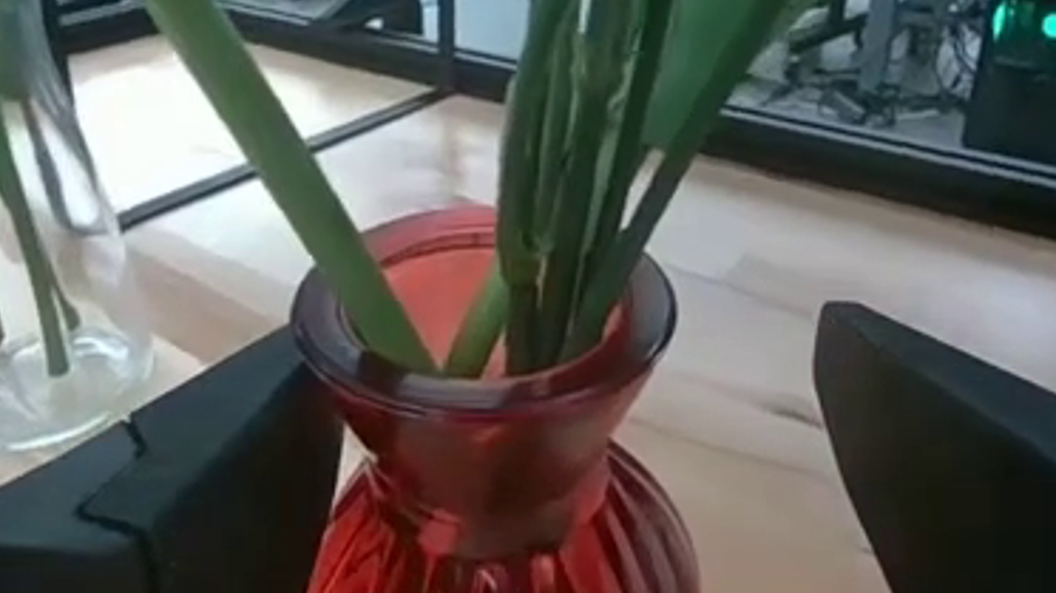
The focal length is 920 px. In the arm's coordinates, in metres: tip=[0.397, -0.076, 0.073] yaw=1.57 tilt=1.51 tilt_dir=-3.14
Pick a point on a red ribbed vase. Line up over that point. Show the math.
Red ribbed vase: at (492, 489)
Going straight down, the gripper lands: below the image
Error right in the image ≈ -0.011 m
Error up in the image ≈ -0.020 m (measured parallel to the ground, though from here the point appears above the landing spot)
Image right, in the arm's axes = (cos(yaw), sin(yaw)) = (cos(1.57), sin(1.57)) = (0.001, 1.000)
Image up, in the arm's axes = (-sin(yaw), cos(yaw)) = (-1.000, 0.001)
Move = error right * image right + error up * image up = -0.011 * (0.001, 1.000) + (-0.020) * (-1.000, 0.001) = (0.020, -0.011) m
Target = tip + move = (0.397, -0.076) + (0.020, -0.011) = (0.417, -0.087) m
Distance to move = sqrt(0.020^2 + (-0.011)^2) = 0.023 m
Lined up before moving (within 0.02 m)? 0.023 >= 0.02, so no
